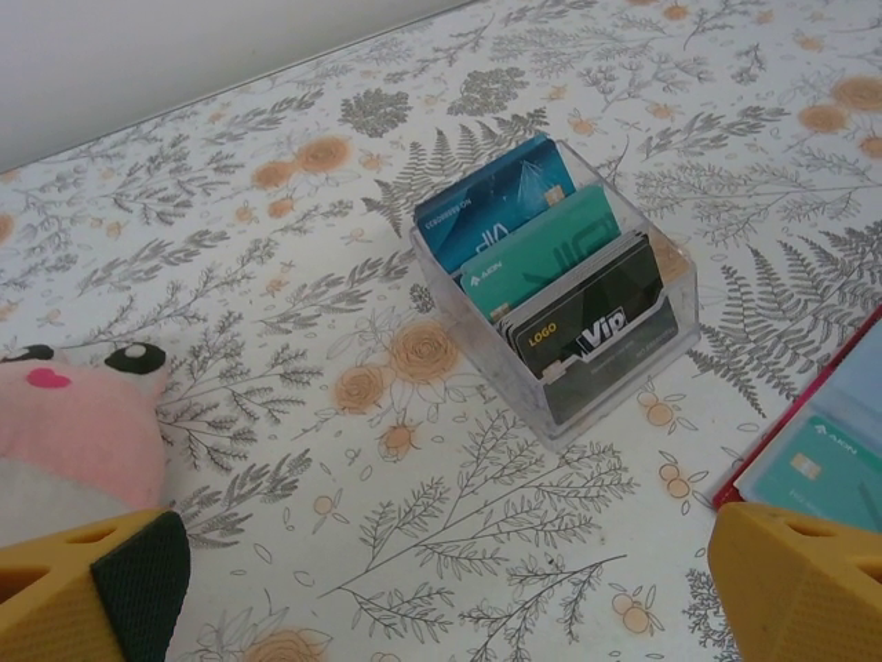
Q: lateral offset of the pink plush @ (70,426) from the end effector's fingertips.
[A] 16 cm to the left
[B] 16 cm to the right
A
How much farther forward along the gripper's pointing direction is the pink plush @ (70,426) than the fingertips?
[A] 21 cm
[B] 12 cm
B
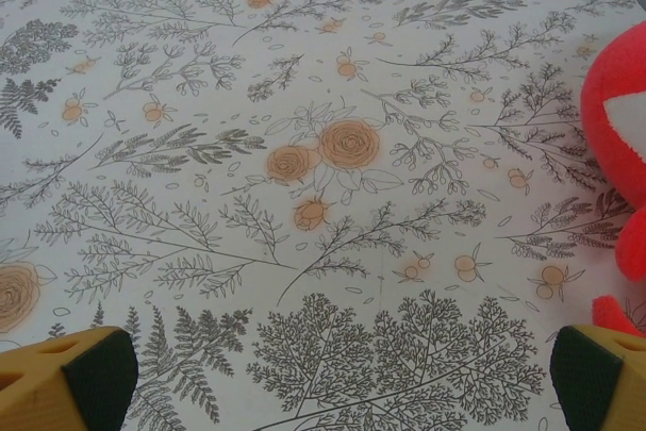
Q: lateral offset of the red plush @ (644,164) from the end effector's fingertips.
[A] 15 cm to the right
[B] 15 cm to the left
A
How much farther forward along the gripper's pointing direction is the red plush @ (644,164) than the fingertips?
[A] 24 cm
[B] 17 cm
[C] 12 cm
C
